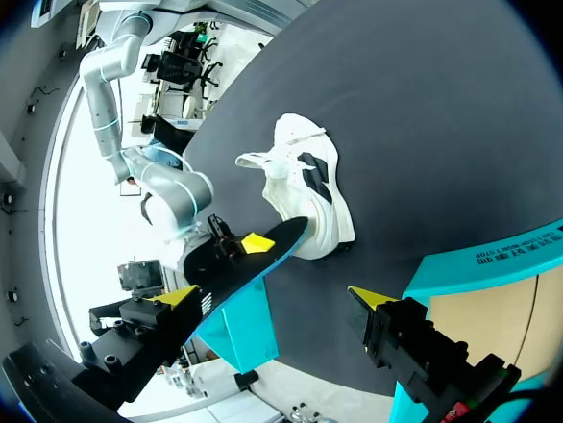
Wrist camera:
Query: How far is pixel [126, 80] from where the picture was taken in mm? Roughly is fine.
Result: 2609
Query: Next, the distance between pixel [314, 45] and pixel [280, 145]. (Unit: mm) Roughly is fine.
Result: 297
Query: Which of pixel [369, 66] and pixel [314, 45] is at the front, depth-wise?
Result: pixel [369, 66]
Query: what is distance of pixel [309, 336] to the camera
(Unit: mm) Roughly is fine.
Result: 423
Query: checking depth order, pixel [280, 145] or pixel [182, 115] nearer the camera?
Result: pixel [280, 145]
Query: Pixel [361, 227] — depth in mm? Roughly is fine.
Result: 331
